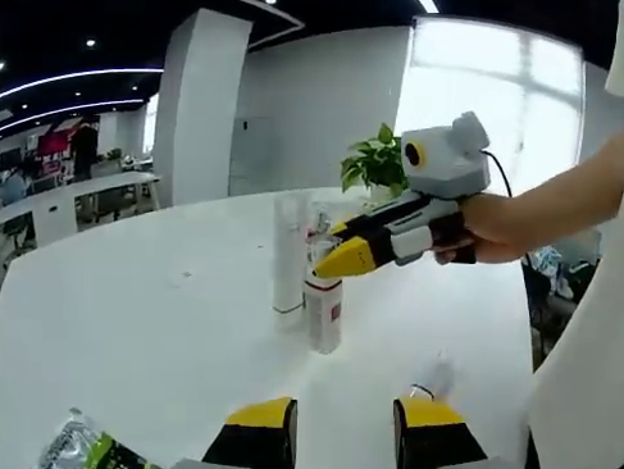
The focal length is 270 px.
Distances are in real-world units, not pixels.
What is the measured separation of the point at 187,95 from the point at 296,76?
1358 millimetres

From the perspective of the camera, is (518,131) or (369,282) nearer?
(369,282)

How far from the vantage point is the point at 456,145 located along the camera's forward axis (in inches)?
7.81

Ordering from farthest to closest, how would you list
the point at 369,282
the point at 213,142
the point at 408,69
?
the point at 213,142 → the point at 408,69 → the point at 369,282

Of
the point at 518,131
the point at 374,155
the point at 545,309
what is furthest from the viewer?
the point at 518,131

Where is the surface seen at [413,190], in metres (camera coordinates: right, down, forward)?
(0.102, -0.048, 0.263)

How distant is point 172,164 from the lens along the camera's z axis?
2.38m

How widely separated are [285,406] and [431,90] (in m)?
2.75

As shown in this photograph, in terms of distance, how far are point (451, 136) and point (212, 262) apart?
495 millimetres

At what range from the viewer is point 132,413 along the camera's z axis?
18.9 centimetres

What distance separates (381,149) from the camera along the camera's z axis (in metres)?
1.13

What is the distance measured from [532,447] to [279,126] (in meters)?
3.51

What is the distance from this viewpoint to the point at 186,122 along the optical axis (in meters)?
2.33

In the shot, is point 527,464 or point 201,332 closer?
point 527,464

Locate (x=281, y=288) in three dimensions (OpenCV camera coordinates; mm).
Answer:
(-39, 68, 337)

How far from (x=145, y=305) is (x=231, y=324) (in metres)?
0.16

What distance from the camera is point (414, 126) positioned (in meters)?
2.32

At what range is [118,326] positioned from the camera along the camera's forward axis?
0.31 metres

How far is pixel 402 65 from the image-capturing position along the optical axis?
221.9cm

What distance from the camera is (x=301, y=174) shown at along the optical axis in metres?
3.14

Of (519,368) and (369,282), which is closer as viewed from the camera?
(519,368)

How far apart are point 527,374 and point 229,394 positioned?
1.344 ft

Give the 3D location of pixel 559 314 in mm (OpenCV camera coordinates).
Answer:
(1440, 407, 1039)
